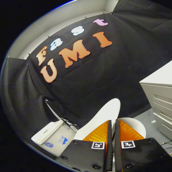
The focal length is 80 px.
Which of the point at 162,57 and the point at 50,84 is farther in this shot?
the point at 50,84

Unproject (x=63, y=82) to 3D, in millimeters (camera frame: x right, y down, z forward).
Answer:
(-338, -67, 1139)

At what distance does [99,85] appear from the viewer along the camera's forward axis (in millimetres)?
1013

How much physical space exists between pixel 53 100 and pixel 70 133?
952mm

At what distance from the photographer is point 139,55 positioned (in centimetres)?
78.5

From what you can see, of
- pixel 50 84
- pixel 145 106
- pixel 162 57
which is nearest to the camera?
pixel 162 57

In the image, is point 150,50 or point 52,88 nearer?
point 150,50

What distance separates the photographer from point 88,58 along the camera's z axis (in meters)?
0.976

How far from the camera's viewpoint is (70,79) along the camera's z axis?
1100 millimetres

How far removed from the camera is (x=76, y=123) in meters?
1.313

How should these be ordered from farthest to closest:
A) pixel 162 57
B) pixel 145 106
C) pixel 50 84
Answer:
pixel 50 84 → pixel 145 106 → pixel 162 57

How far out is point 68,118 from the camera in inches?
52.30

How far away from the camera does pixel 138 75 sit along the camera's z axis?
845mm

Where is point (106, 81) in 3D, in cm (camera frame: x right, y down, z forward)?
(26.2, -6.3, 97.9)

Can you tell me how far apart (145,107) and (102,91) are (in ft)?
2.362

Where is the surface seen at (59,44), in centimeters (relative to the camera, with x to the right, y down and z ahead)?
(-51.7, -76.9, 107.9)

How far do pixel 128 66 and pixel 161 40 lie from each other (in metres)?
0.680

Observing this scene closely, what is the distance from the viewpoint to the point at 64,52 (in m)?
1.051

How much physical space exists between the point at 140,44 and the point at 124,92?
827 mm

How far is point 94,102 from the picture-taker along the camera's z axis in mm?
1092

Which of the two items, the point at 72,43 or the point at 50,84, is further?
the point at 50,84

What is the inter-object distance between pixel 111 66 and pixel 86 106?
74.4 centimetres

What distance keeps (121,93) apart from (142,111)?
0.492 metres
